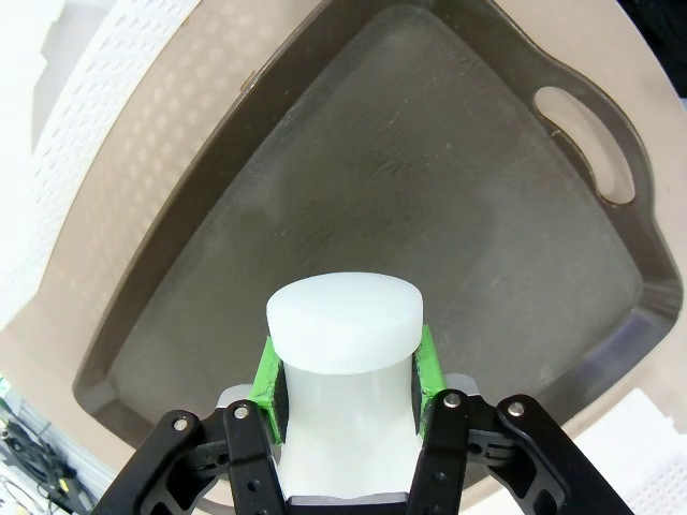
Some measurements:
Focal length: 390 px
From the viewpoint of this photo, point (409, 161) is 194mm away.
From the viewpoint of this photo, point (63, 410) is 304mm away.
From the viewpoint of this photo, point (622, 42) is 154mm away.
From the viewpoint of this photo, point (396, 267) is 219mm away.
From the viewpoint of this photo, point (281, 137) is 191mm away.
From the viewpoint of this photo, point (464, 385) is 124mm away.
